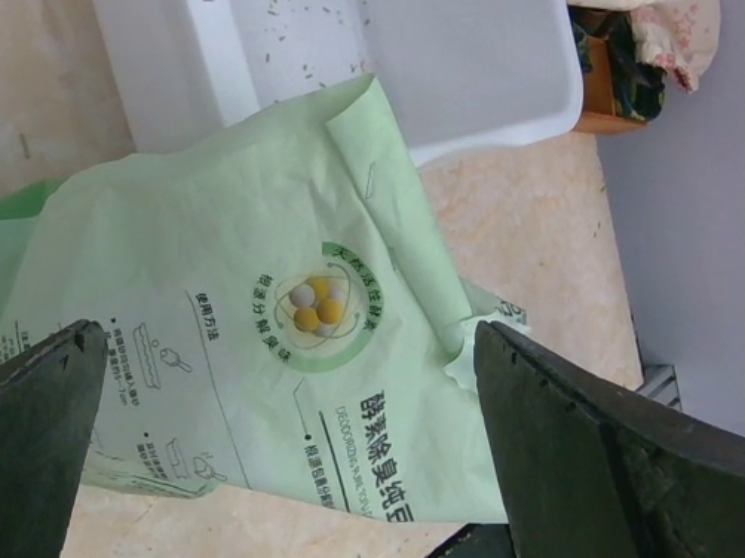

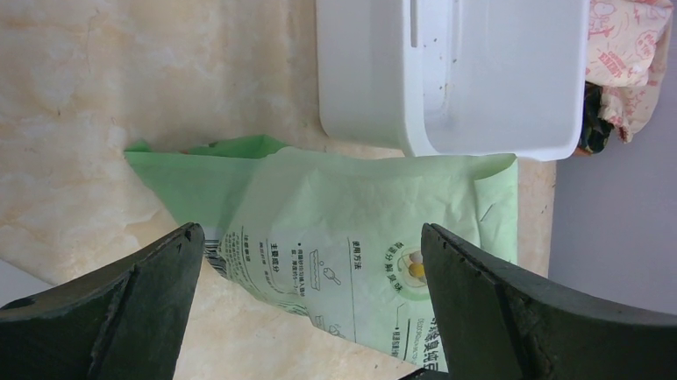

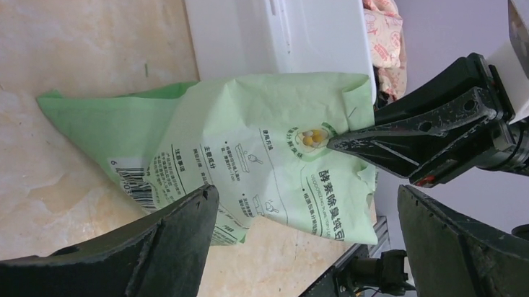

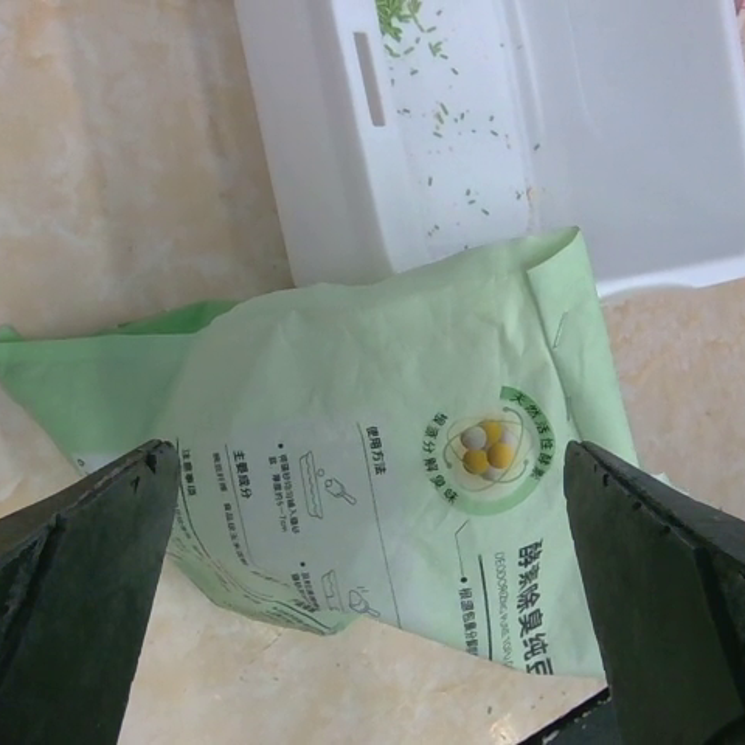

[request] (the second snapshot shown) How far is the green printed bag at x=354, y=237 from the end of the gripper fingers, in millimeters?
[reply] 68 mm
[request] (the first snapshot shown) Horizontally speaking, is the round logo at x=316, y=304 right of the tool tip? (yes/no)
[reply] yes
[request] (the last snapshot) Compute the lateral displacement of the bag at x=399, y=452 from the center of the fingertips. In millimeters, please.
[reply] right by 10 mm
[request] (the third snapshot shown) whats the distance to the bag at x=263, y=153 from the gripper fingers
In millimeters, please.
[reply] 113 mm
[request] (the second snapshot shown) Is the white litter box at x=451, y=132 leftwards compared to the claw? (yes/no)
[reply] no
